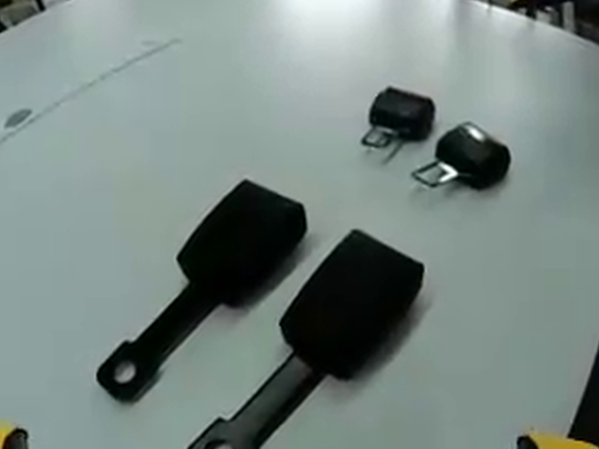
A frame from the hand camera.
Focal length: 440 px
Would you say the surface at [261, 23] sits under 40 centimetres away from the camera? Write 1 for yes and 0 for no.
0
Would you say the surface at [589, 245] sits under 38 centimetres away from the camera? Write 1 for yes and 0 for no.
1
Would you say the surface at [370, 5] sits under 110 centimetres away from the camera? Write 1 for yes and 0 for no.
1
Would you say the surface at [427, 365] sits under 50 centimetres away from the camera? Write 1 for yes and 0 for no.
1
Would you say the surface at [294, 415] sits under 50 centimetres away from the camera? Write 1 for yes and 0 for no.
1
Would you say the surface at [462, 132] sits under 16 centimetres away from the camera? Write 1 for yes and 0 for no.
0
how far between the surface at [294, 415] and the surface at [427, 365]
Straight line: 7.4 centimetres.
